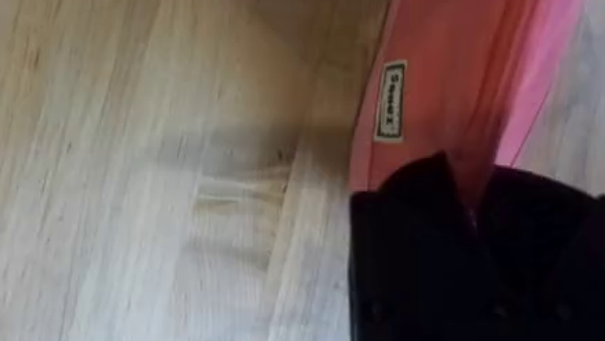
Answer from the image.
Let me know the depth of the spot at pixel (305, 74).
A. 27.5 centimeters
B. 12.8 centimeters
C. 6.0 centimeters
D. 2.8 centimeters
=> A
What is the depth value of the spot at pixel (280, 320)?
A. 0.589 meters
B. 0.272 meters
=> B
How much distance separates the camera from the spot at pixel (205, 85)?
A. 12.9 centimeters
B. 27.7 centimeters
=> B
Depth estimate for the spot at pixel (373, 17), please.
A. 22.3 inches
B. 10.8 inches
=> B
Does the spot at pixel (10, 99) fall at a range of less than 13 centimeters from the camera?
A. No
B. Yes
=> A
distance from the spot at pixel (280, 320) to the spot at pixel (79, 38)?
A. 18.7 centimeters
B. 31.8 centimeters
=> A
